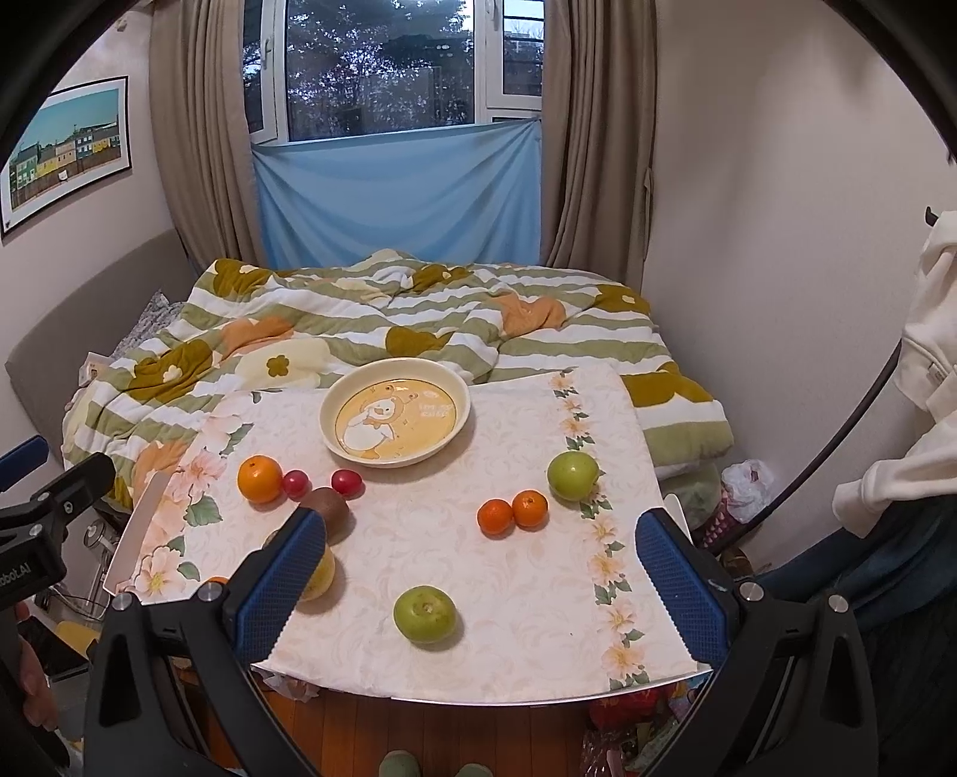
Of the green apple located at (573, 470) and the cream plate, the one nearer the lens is the green apple.
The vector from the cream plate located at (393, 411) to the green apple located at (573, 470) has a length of 25.0cm.
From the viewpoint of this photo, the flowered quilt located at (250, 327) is 92.8cm away.
